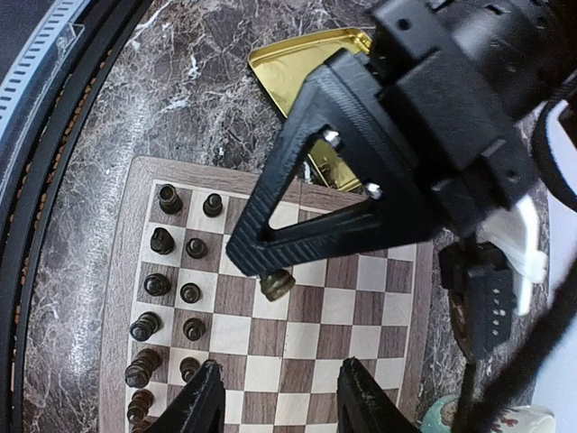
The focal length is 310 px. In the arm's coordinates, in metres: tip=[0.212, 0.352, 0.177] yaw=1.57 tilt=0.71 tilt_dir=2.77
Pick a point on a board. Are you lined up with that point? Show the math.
Board: pixel (359, 306)
Going straight down, the gripper lands at: (227, 322)
Error right in the image ~ 0.111 m
Error up in the image ~ 0.009 m
Image right, in the arm's axes = (cos(yaw), sin(yaw)) = (cos(1.57), sin(1.57)) = (0.001, 1.000)
Image up, in the arm's axes = (-sin(yaw), cos(yaw)) = (-1.000, 0.001)
Move = error right * image right + error up * image up = 0.111 * (0.001, 1.000) + 0.009 * (-1.000, 0.001) = (-0.009, 0.111) m
Target = tip + move = (0.212, 0.352) + (-0.009, 0.111) = (0.203, 0.463) m
Distance to move = sqrt((-0.009)**2 + 0.111**2) = 0.111 m
Lined up (within 0.02 m)? 0.111 >= 0.02, so no
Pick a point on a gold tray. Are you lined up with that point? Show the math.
Gold tray: pixel (281, 65)
Going straight down, the gripper lands at: (227, 322)
Error right in the image ~ 0.049 m
Error up in the image ~ 0.256 m
Image right, in the arm's axes = (cos(yaw), sin(yaw)) = (cos(1.57), sin(1.57)) = (0.001, 1.000)
Image up, in the arm's axes = (-sin(yaw), cos(yaw)) = (-1.000, 0.001)
Move = error right * image right + error up * image up = 0.049 * (0.001, 1.000) + 0.256 * (-1.000, 0.001) = (-0.256, 0.049) m
Target = tip + move = (0.212, 0.352) + (-0.256, 0.049) = (-0.044, 0.401) m
Distance to move = sqrt((-0.256)**2 + 0.049**2) = 0.261 m
Lined up (within 0.02 m)? 0.261 >= 0.02, so no
